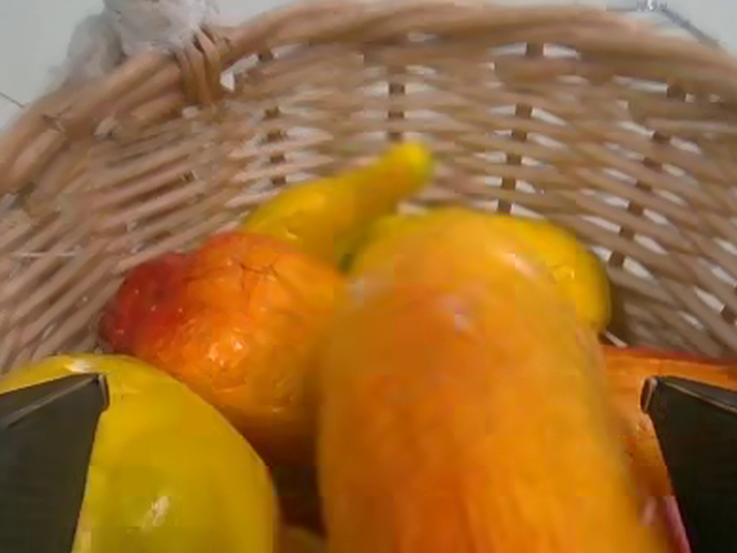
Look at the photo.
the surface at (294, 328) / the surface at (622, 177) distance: 10cm
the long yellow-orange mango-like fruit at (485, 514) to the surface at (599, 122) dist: 13cm
